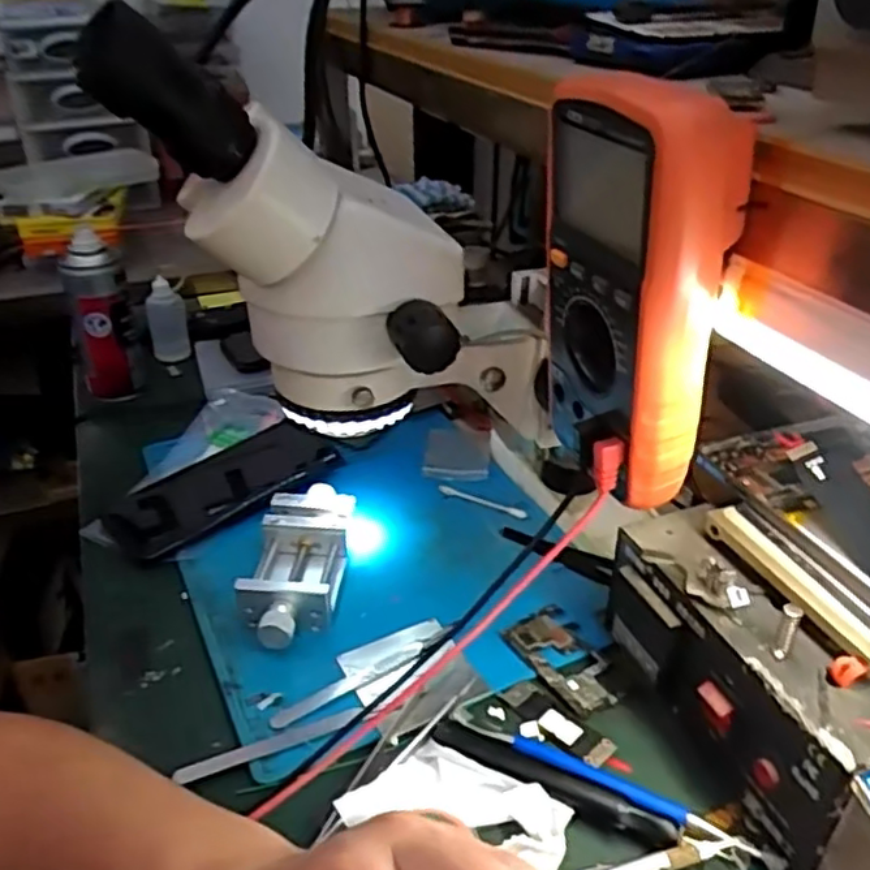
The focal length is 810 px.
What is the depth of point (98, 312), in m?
0.680
